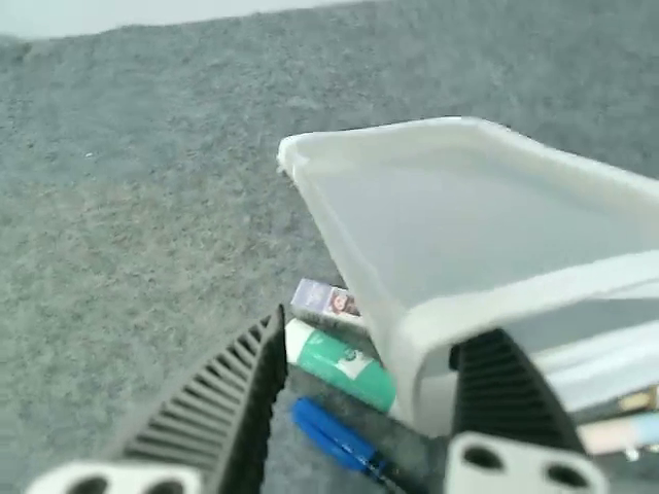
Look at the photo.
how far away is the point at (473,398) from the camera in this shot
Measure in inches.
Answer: 3.5
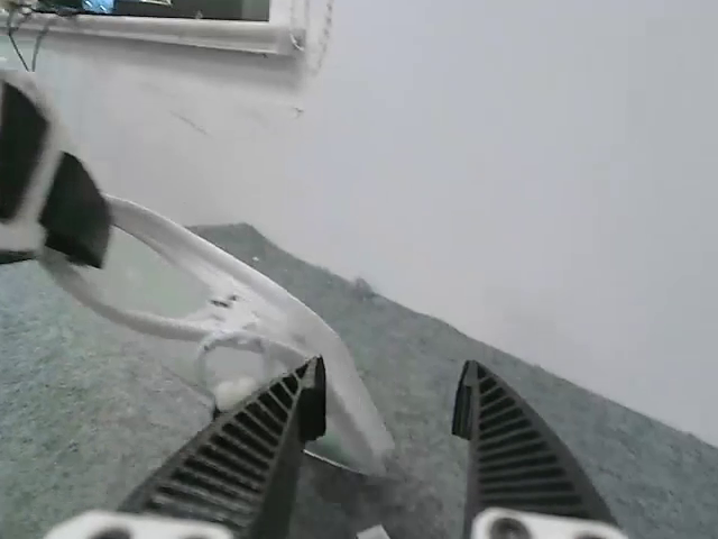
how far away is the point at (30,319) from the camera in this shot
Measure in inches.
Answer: 16.7
